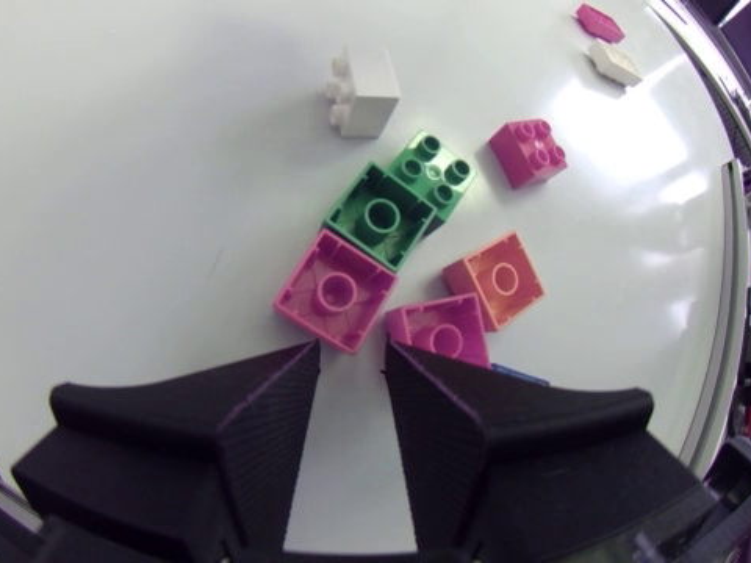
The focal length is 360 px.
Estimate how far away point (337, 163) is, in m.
0.154
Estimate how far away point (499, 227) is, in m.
0.163
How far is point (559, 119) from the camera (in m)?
0.200
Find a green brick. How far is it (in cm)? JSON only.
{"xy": [382, 216], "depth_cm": 13.3}
